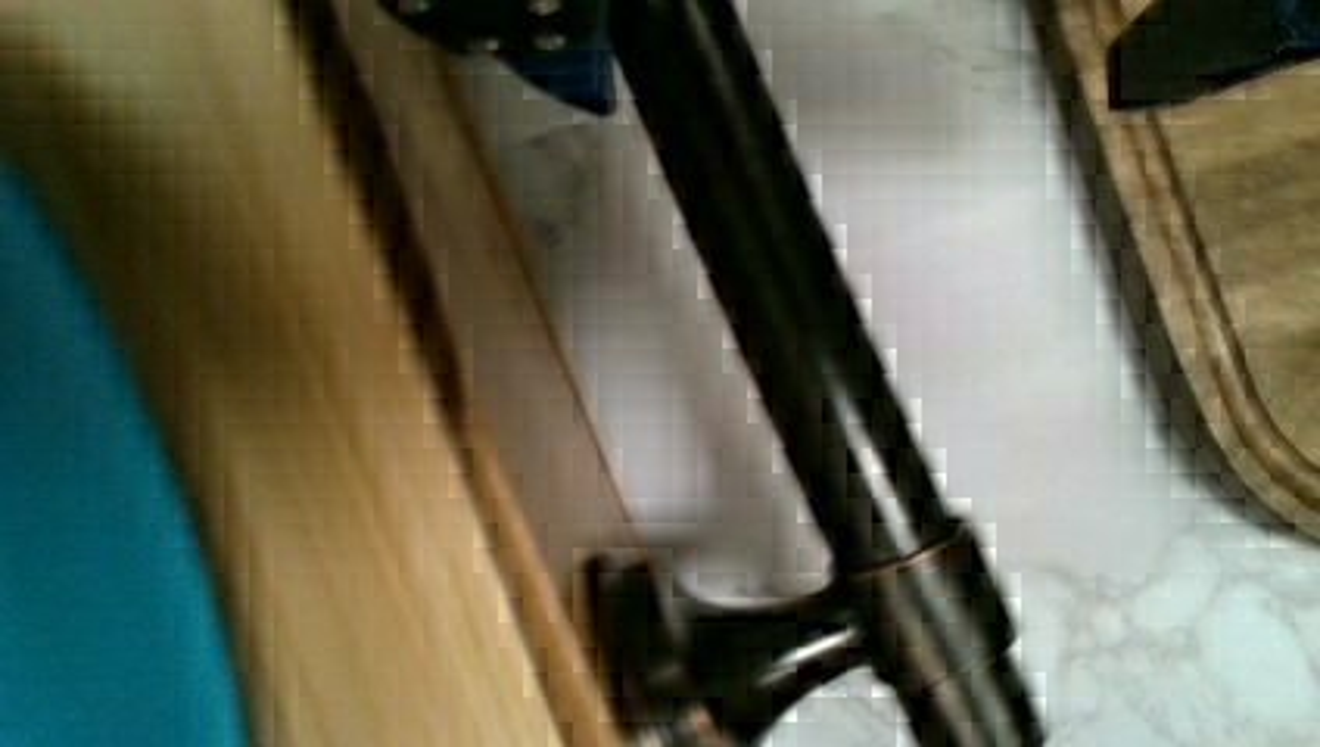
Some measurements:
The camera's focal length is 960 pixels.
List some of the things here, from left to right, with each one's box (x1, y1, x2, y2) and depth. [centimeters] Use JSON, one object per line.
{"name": "blue plastic object", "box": [0, 162, 243, 747], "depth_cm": 9.6}
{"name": "light wooden board", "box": [0, 0, 563, 747], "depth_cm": 11.0}
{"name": "black metal faucet", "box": [392, 0, 1043, 747], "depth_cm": 14.6}
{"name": "wooden cutting board", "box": [1034, 0, 1320, 538], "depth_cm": 22.1}

